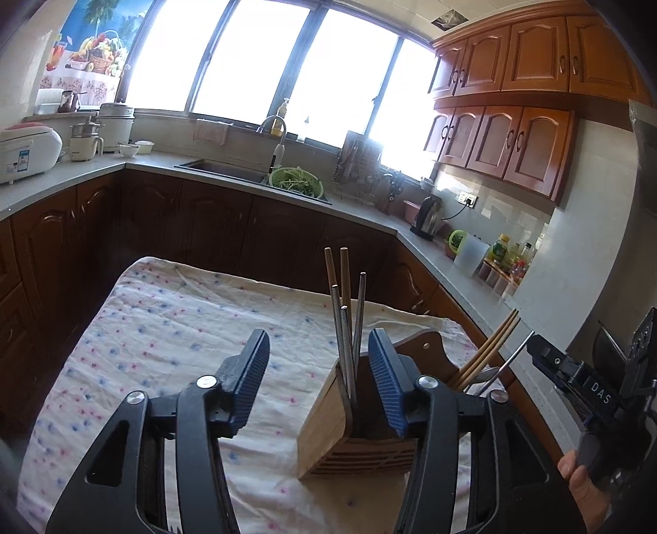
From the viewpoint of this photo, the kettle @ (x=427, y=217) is 49.5 inches away.
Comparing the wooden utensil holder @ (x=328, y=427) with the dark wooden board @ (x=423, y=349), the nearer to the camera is the wooden utensil holder.
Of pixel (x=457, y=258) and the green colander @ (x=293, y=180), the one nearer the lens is pixel (x=457, y=258).
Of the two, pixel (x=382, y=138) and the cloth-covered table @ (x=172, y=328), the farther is pixel (x=382, y=138).
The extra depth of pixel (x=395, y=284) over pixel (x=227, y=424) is 41.7 inches.
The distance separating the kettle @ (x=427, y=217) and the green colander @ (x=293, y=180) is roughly 29.5 inches.
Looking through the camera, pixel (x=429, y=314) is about 33.3 inches away.
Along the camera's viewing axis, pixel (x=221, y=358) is 12.4 inches out.
